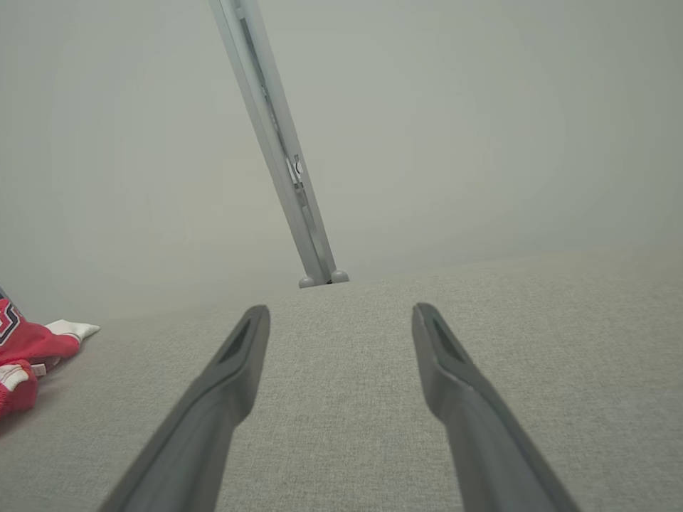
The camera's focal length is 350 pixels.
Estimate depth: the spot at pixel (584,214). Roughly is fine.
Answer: 64 cm
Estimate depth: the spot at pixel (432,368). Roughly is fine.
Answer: 8 cm
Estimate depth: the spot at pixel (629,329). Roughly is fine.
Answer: 26 cm
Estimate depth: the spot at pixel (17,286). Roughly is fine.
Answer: 100 cm
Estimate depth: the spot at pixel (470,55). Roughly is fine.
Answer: 57 cm
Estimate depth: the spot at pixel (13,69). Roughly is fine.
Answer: 72 cm
